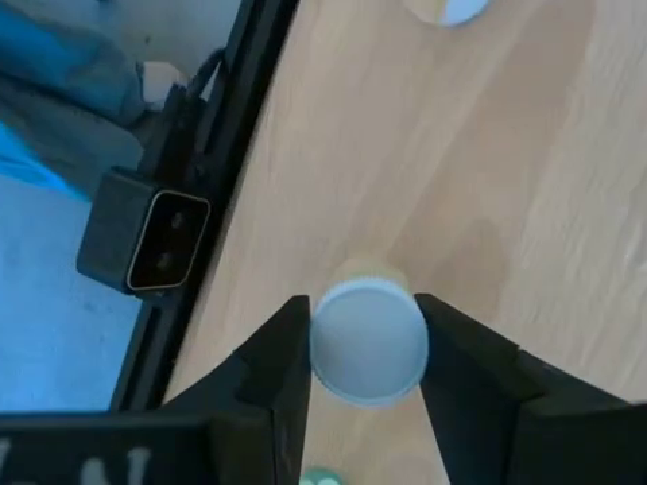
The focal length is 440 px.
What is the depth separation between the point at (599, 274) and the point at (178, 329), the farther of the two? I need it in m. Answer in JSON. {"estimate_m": 0.06}
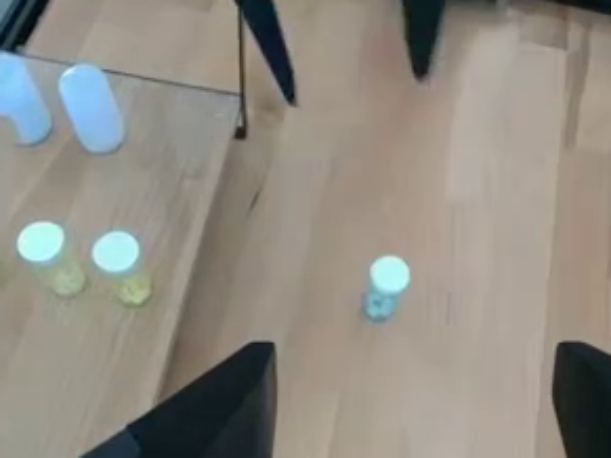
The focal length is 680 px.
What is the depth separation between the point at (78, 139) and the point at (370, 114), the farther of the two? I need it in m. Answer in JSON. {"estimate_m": 0.08}
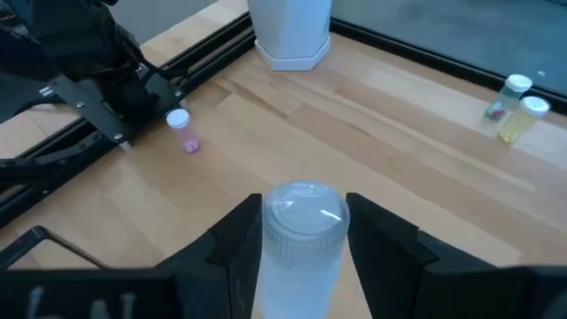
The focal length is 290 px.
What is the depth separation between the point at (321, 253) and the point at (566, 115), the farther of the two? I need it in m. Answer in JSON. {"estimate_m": 0.30}
